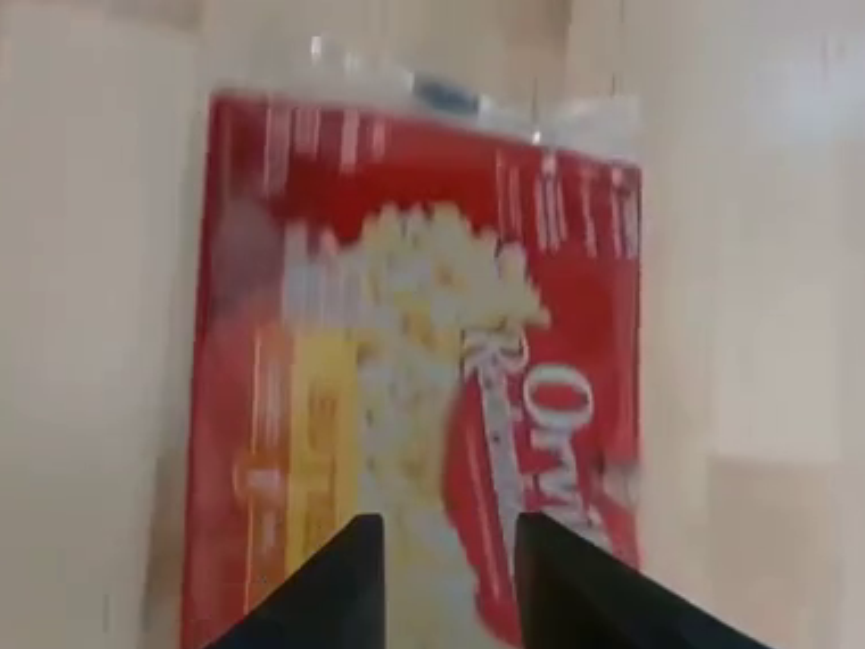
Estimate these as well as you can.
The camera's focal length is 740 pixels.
**Please report the distance between the lens and the popcorn bag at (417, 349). Give it in centimetres.**
15.9 cm

**Is the popcorn bag on the gripper's line, within 3 cm?**
Yes

